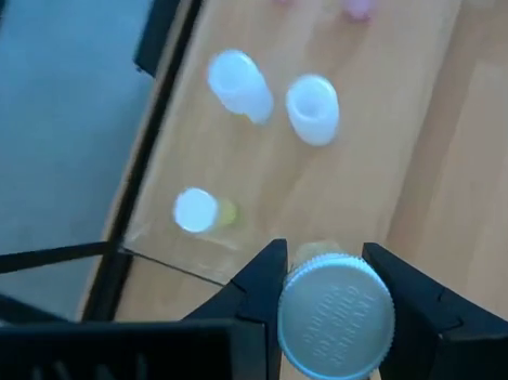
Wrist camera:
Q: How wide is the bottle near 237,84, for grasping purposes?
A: 3.1 cm
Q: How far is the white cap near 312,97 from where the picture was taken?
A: 21.4 cm
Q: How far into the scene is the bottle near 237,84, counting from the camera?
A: 21.7 cm
